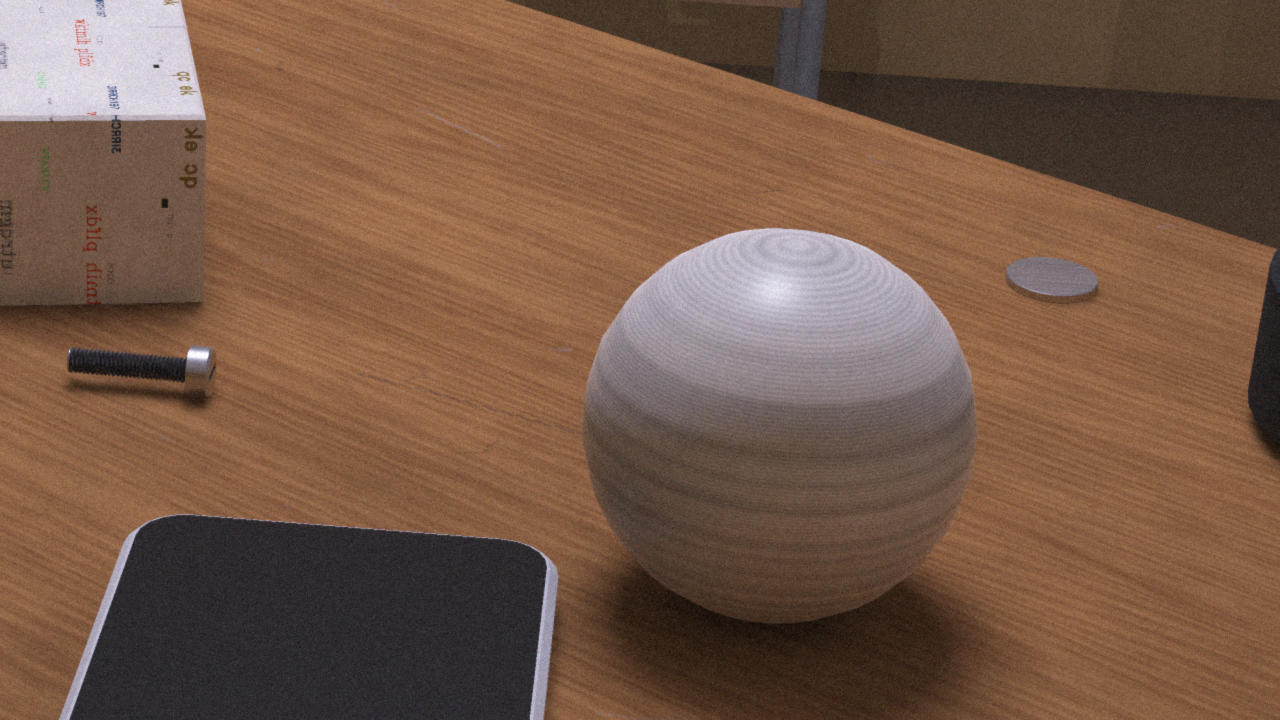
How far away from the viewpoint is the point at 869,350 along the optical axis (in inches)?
19.44

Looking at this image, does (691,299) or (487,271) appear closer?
(691,299)

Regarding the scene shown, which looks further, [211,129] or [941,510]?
[211,129]

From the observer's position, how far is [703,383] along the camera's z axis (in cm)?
49.2

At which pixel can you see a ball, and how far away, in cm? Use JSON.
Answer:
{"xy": [779, 425], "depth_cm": 48.9}

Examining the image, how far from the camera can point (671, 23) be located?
2.888m

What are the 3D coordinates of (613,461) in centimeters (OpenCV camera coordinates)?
(-0.4, 1.6, 50.5)

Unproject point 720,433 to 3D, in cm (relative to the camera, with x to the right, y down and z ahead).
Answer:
(1.3, 1.1, 49.0)

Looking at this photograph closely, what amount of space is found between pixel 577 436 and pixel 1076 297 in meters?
0.127

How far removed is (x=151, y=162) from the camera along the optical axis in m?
0.607

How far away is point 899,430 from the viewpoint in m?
0.494

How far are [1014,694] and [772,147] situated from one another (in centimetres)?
23.5

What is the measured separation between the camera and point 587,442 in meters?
0.515

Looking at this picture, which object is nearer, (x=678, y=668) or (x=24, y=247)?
(x=678, y=668)

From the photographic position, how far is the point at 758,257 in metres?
0.504

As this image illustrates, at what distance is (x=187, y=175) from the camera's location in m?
0.610

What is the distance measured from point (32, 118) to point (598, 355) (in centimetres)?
14.5
